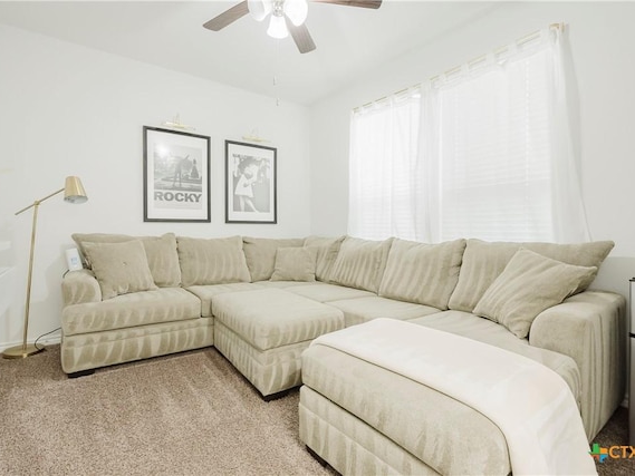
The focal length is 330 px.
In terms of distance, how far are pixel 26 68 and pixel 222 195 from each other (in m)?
1.94

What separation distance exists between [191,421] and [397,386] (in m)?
1.21

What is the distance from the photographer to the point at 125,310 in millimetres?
2379

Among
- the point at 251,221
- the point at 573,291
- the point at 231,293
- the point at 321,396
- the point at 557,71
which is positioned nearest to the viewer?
the point at 321,396

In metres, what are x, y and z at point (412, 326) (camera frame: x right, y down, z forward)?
(0.46, 0.43, 1.57)

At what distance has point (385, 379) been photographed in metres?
1.14

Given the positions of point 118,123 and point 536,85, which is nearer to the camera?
point 536,85

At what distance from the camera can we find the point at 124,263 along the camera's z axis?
2658 mm

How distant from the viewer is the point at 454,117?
2.65m

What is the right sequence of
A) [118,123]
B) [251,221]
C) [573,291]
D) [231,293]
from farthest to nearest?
1. [251,221]
2. [118,123]
3. [231,293]
4. [573,291]

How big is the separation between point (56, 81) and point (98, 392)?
106 inches

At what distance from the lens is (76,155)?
3043 millimetres

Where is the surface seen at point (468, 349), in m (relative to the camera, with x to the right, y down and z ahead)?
(0.59, 0.44, 1.26)

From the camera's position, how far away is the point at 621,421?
1663 mm

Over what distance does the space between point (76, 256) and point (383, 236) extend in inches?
109

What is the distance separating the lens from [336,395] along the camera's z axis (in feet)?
4.12

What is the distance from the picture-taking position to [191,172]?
11.7 ft

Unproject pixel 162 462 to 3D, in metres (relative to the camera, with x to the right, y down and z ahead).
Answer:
(-0.67, 0.97, 1.42)

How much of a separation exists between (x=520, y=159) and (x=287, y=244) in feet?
8.20

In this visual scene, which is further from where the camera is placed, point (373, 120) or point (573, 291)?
point (373, 120)

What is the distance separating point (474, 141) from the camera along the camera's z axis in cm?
252

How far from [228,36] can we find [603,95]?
2793mm

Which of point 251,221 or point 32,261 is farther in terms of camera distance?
point 251,221
